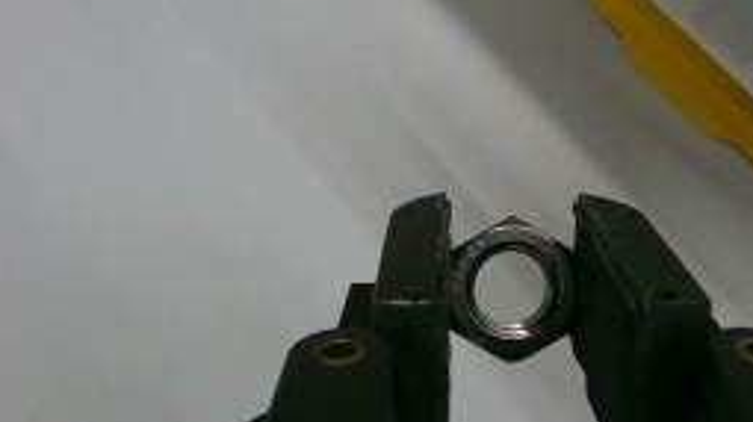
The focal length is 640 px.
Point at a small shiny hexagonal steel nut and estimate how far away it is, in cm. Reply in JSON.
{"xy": [512, 340], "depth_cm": 9.0}
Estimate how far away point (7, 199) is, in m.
0.219
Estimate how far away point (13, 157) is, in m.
0.224
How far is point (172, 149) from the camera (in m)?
0.233
